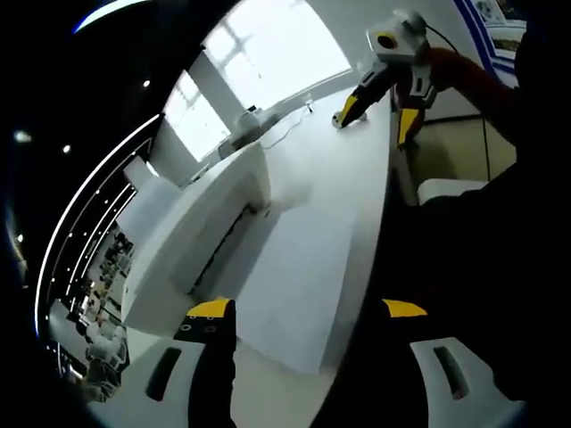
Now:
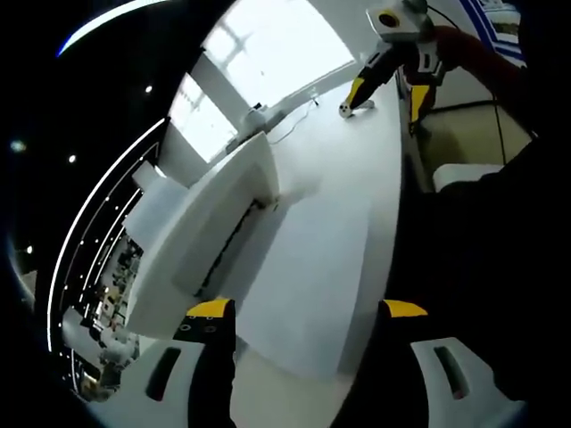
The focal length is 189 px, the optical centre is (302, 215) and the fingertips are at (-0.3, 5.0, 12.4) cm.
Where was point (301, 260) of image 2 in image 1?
[291, 265]
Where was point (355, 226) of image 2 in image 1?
[341, 236]
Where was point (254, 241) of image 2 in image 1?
[246, 244]
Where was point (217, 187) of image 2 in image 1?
[213, 193]
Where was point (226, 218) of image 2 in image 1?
[220, 221]
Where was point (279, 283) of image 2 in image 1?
[271, 285]
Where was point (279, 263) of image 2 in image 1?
[271, 266]
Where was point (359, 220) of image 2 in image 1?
[345, 231]
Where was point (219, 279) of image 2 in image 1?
[212, 279]
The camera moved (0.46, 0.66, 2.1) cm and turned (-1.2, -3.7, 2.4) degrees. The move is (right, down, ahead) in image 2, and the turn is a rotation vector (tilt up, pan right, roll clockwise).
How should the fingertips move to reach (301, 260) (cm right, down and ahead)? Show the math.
Same point in image 1: (291, 265)
Lens distortion: small
With the camera's turn undone = (291, 265) rotated by (1.2, 3.7, -2.4) degrees = (305, 261)
Disparity in x = 305 − 301 = 4 px, too small to triangulate
Depth ≈ 19.5 cm
Right of the camera ≈ -0.1 cm
Down from the camera ≈ 4.8 cm
Offset = (right, down, depth) − fingertips = (-0.1, 4.8, 19.5) − (-0.3, 5.0, 12.4) = (0.2, -0.2, 7.1) cm
Between the fingers? no
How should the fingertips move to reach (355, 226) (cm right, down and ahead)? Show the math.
Same point in image 1: (341, 236)
Lens distortion: small
With the camera's turn undone = (341, 236) rotated by (1.2, 3.7, -2.4) degrees = (355, 230)
Disparity in y = 230 − 226 = 4 px, too small to triangulate
Depth ≈ 17.1 cm
Right of the camera = (x − centre x) × depth / focal length = (355 − 302) × 17.1 / 189 = 4.8 cm
Down from the camera = (y − centre y) × depth / focal length = (226 − 215) × 17.1 / 189 = 1.0 cm
Offset = (right, down, depth) − fingertips = (4.8, 1.0, 17.1) − (-0.3, 5.0, 12.4) = (5.1, -4.0, 4.7) cm
Between the fingers? no
